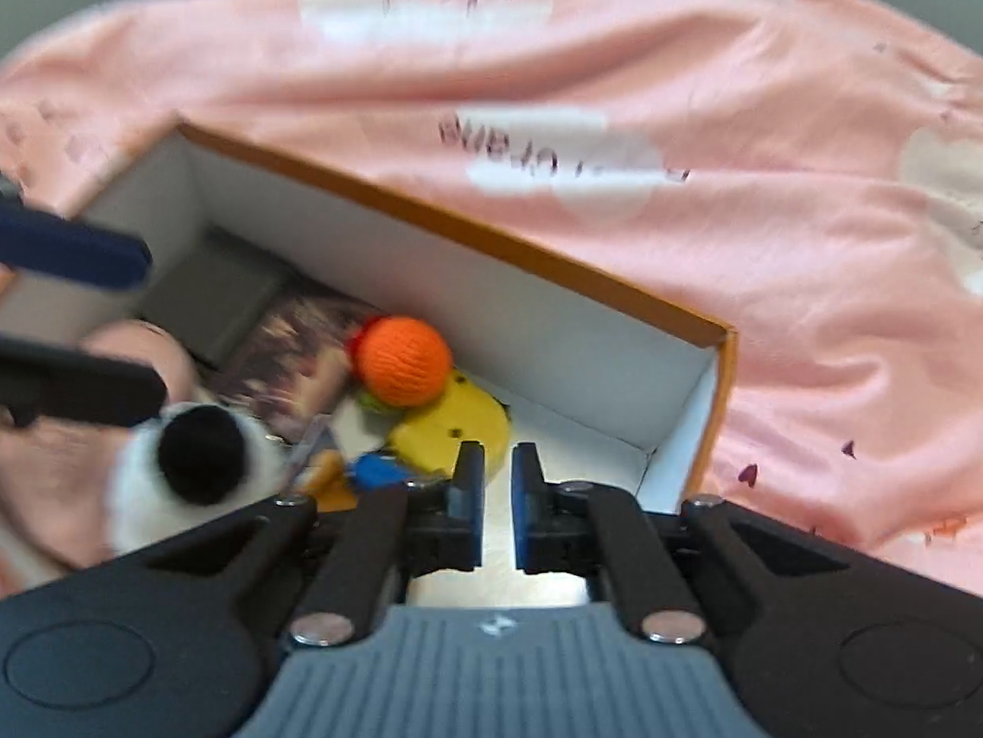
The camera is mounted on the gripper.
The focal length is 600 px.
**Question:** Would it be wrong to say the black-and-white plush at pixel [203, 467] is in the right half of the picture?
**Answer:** yes

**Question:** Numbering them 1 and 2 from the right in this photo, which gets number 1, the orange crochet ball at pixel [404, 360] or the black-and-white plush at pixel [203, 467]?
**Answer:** the orange crochet ball

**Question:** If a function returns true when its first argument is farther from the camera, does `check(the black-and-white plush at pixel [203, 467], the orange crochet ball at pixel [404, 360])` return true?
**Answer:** no

